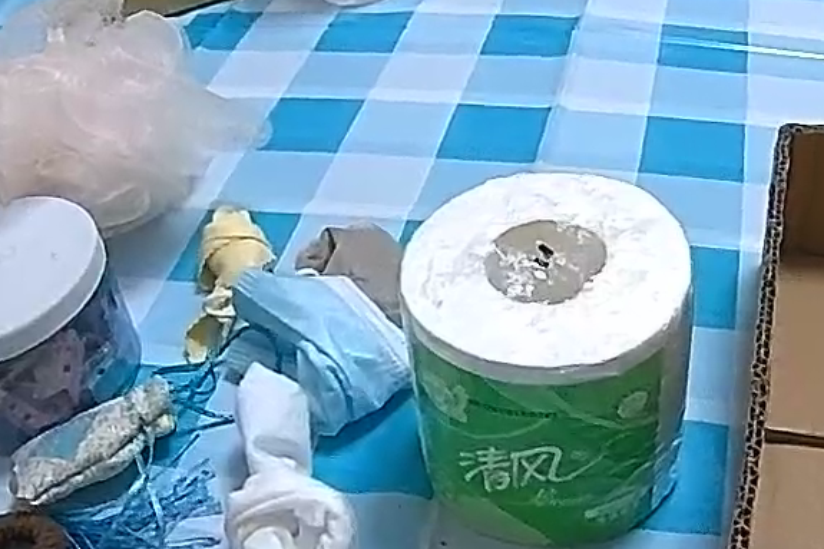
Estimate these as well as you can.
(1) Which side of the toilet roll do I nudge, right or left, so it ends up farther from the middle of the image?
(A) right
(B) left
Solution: (B)
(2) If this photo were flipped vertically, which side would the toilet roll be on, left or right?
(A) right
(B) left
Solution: (A)
